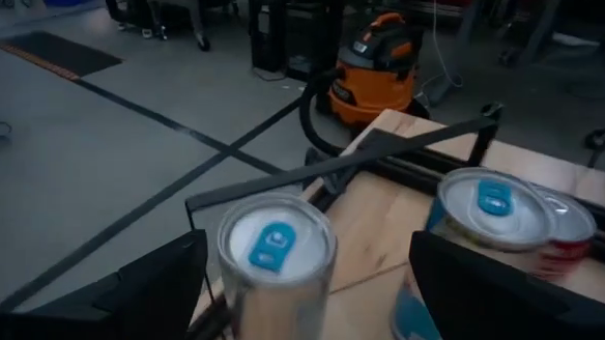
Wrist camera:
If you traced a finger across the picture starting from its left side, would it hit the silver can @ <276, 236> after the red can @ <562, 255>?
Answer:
No.
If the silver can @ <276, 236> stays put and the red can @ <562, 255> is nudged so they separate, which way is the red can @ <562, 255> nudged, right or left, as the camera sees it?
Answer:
Right.
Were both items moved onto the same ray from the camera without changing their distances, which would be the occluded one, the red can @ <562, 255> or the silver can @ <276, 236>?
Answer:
The red can.
